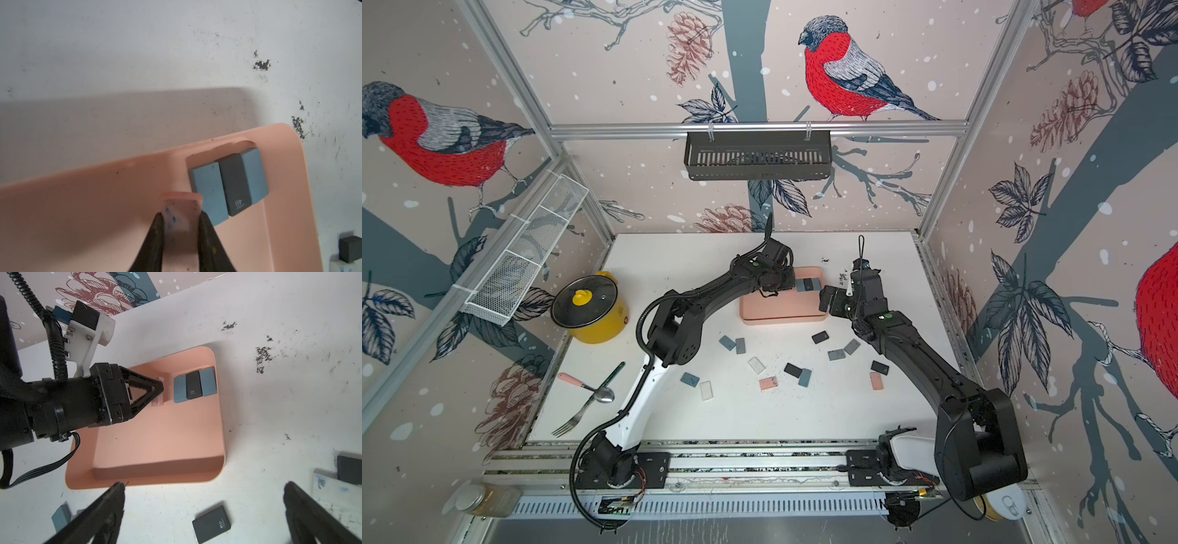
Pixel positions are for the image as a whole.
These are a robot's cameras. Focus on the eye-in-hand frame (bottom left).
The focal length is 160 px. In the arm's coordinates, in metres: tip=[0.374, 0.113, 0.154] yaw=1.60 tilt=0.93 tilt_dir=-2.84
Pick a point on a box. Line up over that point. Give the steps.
Box: pixel (160, 445)
Going straight down, the gripper lands at: (240, 483)
Error right in the picture ≈ -0.129 m
Error up in the picture ≈ 0.051 m
Picture right, in the arm's axes = (cos(yaw), sin(yaw)) = (cos(1.60), sin(1.60)) = (-0.029, 1.000)
Picture up, in the arm's axes = (-sin(yaw), cos(yaw)) = (-1.000, -0.029)
Move = error right × picture right + error up × picture up = -0.129 × (-0.029, 1.000) + 0.051 × (-1.000, -0.029) = (-0.047, -0.130) m
Goal = tip + move = (0.374, 0.113) + (-0.047, -0.130) = (0.327, -0.017) m
Length of the move = √((-0.047)² + (-0.130)²) = 0.138 m
Lined up already (within 0.02 m)? 0.138 ≥ 0.02, so no
